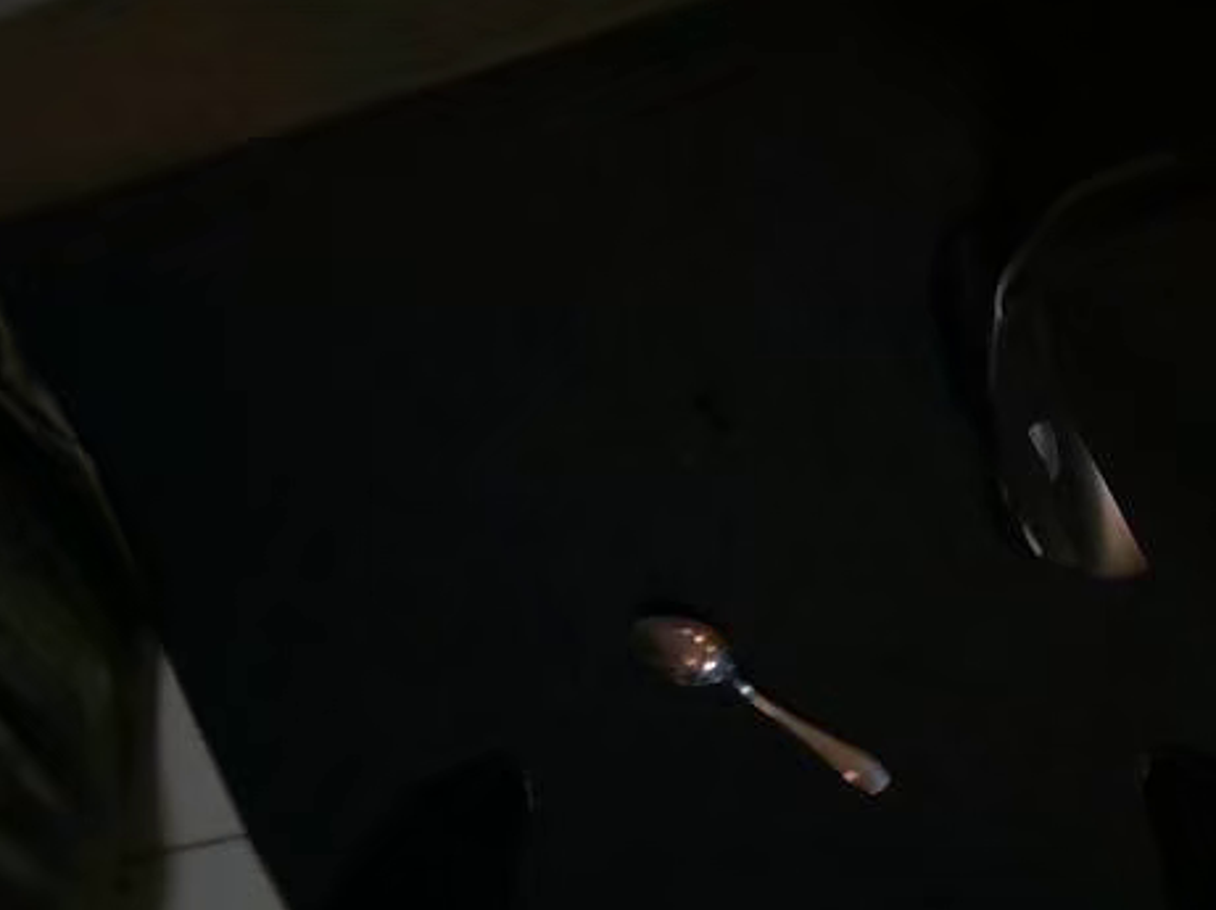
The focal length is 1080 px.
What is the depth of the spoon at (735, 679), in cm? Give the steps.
Real size ≈ 13.3 cm
Edges: (637, 622), (879, 763)
Size in pixels = √((879 - 637)² + (763 - 622)²) = 280 px
Depth = focal length · real size / size in pixels = 1080 · 13.3 / 280 = 51.3 cm
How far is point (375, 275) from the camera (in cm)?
44.4
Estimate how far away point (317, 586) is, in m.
0.49
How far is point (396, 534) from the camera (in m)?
0.48
